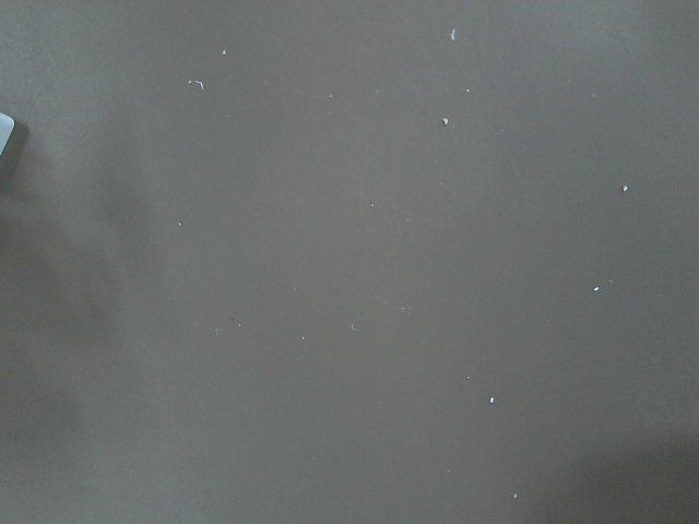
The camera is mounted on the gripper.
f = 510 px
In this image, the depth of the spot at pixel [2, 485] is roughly 34 cm.
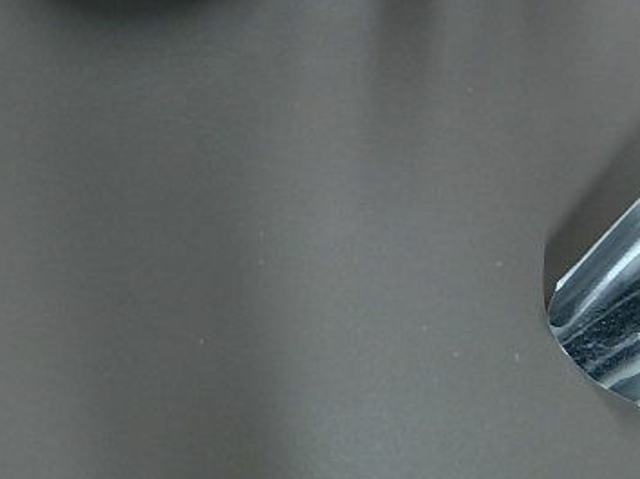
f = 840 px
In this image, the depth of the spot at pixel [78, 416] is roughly 38 cm.
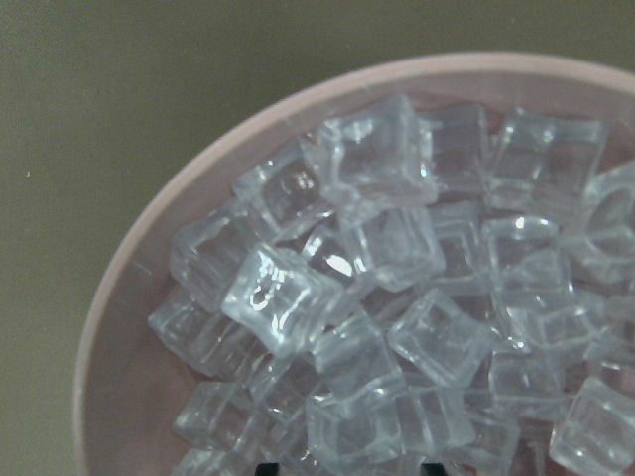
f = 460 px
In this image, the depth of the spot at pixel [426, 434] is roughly 15 cm.
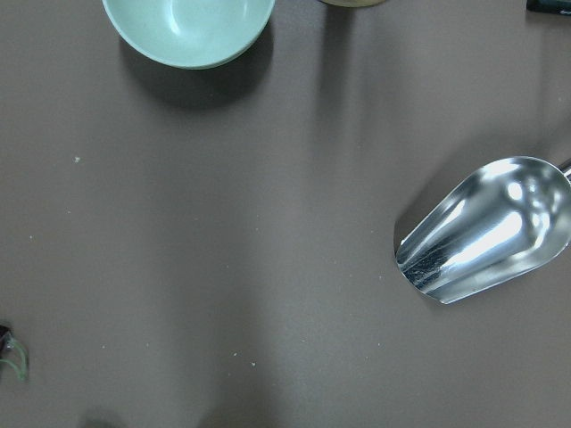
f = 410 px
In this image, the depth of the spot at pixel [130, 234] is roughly 38 cm.
